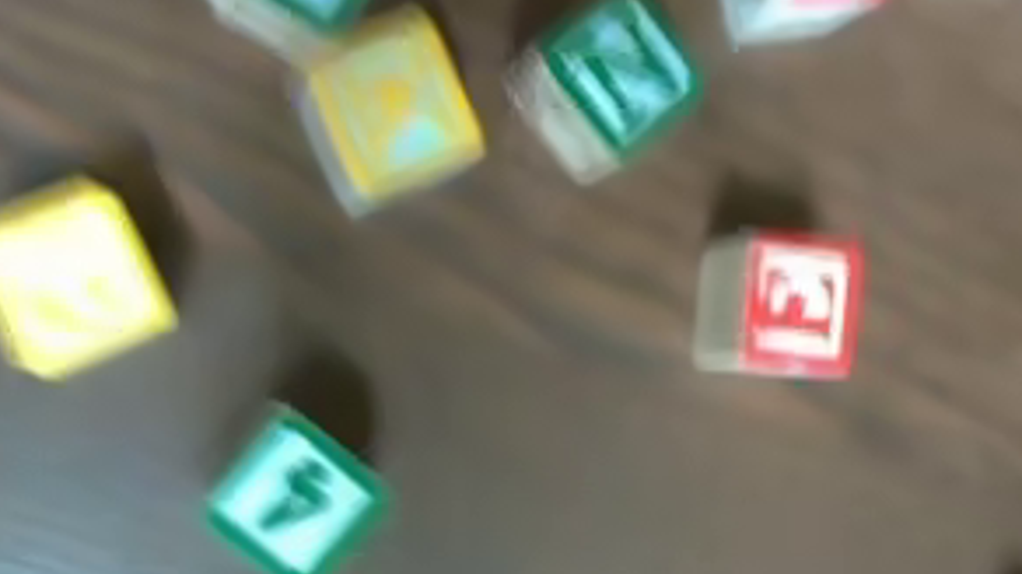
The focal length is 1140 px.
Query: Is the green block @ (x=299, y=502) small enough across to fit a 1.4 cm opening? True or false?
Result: False
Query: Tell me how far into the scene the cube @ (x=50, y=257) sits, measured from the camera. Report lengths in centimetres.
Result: Around 22.5 cm
